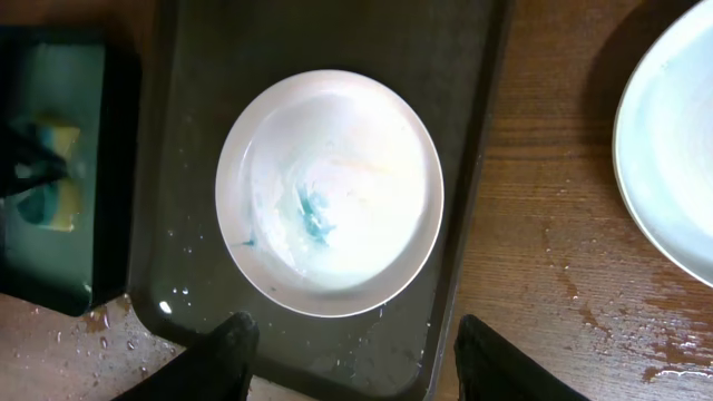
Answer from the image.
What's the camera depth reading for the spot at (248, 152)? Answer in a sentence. I'd say 30.5 cm.
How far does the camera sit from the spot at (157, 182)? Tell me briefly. 35.3 cm, roughly.
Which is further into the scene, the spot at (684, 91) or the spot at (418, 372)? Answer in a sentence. I think the spot at (418, 372).
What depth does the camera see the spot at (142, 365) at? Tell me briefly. Looks like 36.6 cm.
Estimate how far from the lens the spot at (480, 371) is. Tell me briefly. Approximately 7.7 cm.
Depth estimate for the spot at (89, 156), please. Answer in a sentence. That's 37.4 cm.
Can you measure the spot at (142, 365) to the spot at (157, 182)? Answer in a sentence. My estimate is 18.9 cm.
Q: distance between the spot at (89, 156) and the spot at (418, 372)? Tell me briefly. Around 38.3 cm, point to point.
